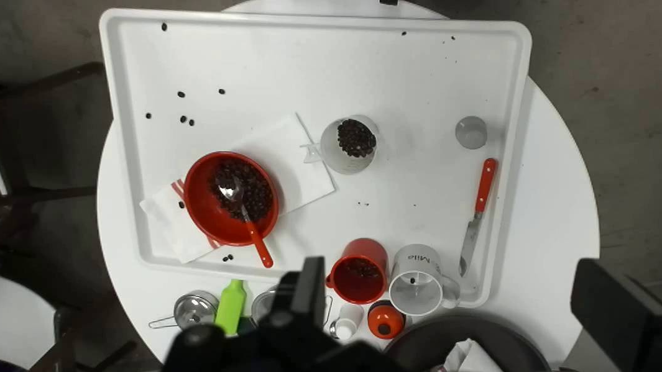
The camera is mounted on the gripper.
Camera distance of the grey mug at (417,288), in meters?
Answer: 0.781m
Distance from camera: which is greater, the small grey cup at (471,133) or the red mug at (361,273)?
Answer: The red mug
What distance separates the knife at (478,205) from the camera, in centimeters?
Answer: 73.2cm
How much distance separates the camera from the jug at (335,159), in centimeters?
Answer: 73.8cm
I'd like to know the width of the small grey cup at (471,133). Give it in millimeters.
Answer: 47mm
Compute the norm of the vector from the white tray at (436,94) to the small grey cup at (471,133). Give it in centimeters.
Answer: 8.0cm
